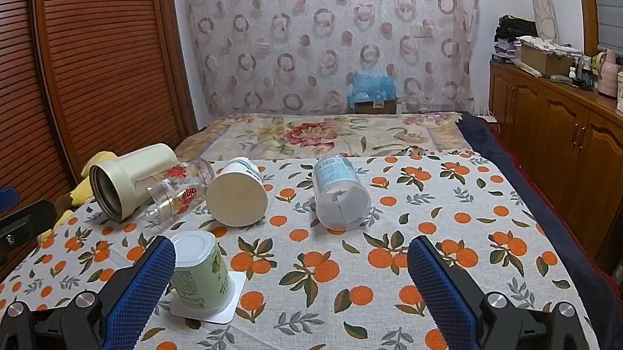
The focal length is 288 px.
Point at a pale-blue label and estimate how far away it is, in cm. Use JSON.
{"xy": [335, 171], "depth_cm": 31.0}
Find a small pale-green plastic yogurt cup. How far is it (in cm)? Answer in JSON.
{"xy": [200, 274], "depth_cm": 20.1}
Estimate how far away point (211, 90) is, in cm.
239.6
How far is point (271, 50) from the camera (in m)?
2.15
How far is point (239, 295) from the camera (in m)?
0.24
